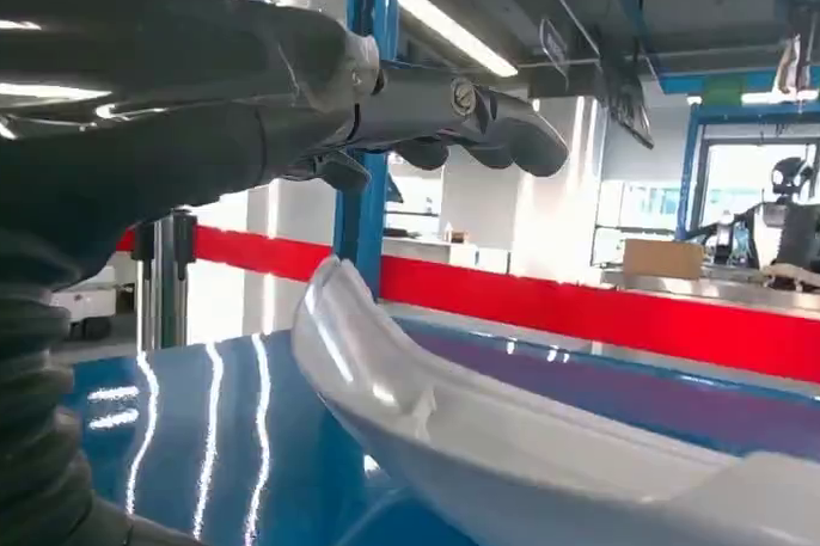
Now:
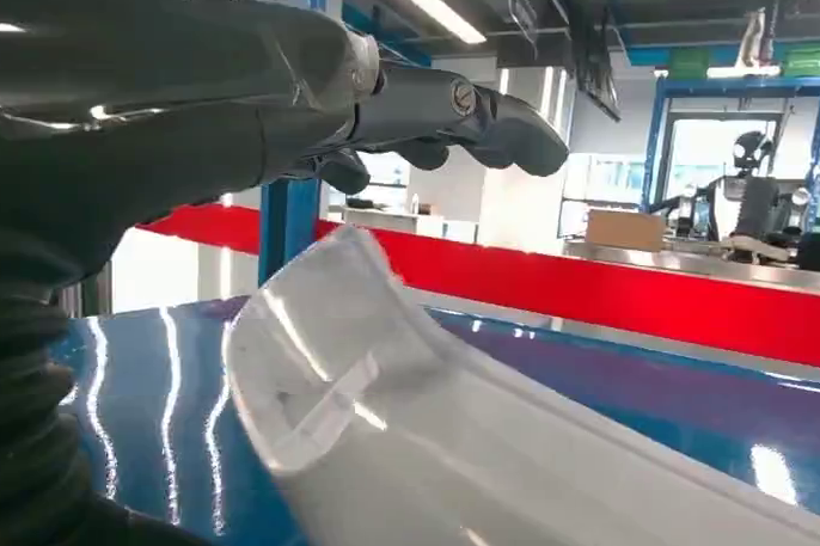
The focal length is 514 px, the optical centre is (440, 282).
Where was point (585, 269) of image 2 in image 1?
[622, 298]
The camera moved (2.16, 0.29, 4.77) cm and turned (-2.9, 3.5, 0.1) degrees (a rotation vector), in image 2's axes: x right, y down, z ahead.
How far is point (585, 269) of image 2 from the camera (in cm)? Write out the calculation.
Match in image 1: (622, 298)
Lens distortion: small
Without the rotation = (622, 298) rotated by (2.9, -3.5, -0.1) degrees = (587, 272)
Shift in y = 272 − 269 = 3 px, too small to triangulate
Depth ≈ 43.8 cm
